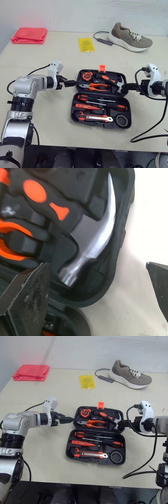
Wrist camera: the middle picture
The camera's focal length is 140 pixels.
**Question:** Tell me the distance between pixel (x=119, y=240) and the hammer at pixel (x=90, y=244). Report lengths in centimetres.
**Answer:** approximately 3 cm

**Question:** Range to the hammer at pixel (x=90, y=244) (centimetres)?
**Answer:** approximately 13 cm

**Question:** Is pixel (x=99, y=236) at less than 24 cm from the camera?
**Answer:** yes

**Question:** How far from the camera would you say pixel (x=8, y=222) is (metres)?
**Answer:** approximately 0.15 m

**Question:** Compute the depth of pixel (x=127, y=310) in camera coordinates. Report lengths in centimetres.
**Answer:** approximately 13 cm

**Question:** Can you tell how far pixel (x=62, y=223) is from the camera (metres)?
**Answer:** approximately 0.13 m

